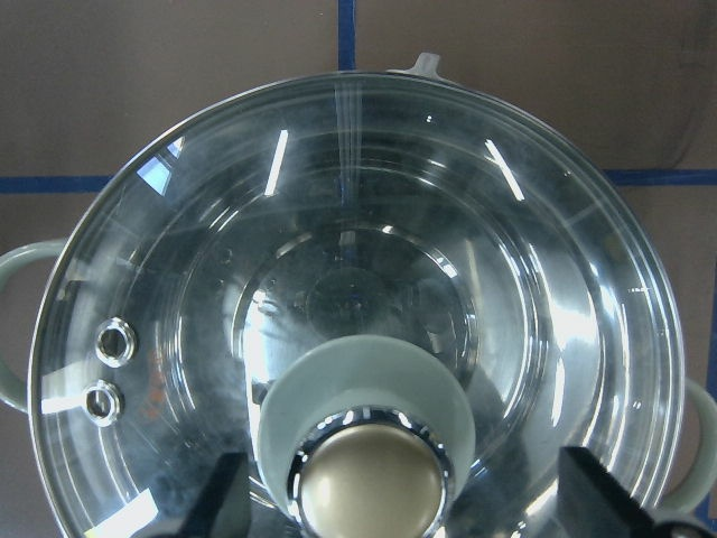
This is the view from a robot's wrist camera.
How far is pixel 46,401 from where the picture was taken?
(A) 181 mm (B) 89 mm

A

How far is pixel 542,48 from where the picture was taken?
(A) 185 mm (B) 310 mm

B

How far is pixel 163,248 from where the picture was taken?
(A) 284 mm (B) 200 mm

B

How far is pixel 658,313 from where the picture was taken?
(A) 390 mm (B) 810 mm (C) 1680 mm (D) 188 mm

D

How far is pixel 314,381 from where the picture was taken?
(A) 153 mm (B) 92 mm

A

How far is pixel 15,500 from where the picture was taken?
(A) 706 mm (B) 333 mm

B

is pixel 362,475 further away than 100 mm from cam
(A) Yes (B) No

A

